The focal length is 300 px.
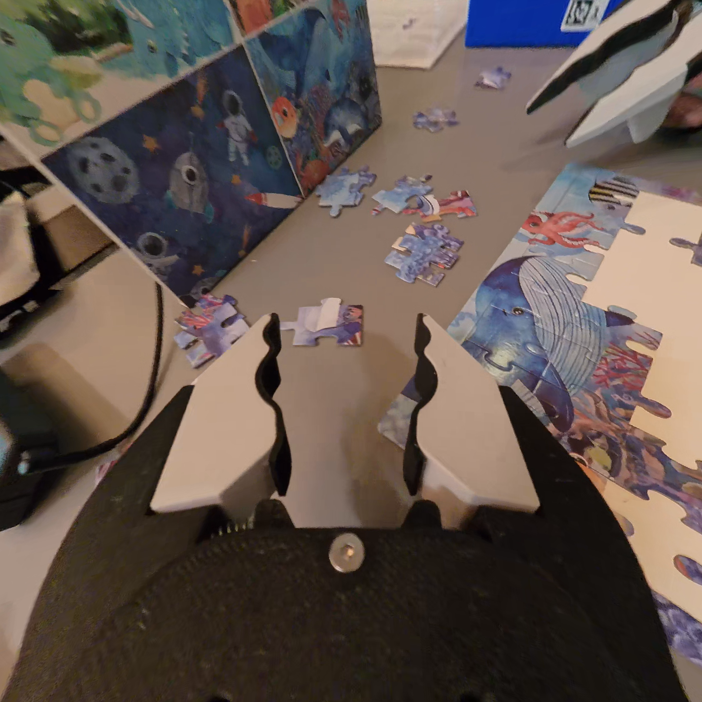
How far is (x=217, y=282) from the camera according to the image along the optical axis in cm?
24.3

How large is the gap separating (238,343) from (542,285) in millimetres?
206

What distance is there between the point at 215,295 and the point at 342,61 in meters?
0.240

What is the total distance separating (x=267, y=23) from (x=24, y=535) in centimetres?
35.4

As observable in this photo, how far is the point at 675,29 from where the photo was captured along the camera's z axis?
0.219 m

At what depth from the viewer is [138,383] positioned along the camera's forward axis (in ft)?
0.673

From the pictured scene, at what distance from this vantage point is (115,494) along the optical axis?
6.3 cm

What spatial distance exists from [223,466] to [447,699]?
0.054 metres

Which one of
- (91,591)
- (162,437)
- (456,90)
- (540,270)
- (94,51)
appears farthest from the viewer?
(456,90)

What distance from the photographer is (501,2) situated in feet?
1.209

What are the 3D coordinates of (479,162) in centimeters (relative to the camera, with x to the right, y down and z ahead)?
(12.4, -18.3, 28.7)

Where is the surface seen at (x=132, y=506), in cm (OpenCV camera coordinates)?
(-4.4, 3.1, 6.0)

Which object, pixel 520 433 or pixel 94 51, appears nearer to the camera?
pixel 520 433

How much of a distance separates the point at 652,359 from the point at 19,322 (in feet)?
1.494

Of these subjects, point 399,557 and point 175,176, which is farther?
point 175,176

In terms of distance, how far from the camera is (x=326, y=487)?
16.1 centimetres

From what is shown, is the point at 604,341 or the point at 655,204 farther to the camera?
the point at 655,204

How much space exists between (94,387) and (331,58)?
0.326 meters

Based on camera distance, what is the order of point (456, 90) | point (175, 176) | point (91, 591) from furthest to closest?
1. point (456, 90)
2. point (175, 176)
3. point (91, 591)

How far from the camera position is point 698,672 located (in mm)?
114

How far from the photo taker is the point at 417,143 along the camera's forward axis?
315 millimetres

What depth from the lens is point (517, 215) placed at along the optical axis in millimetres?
247

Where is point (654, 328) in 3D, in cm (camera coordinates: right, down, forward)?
(18.9, -1.4, 18.4)
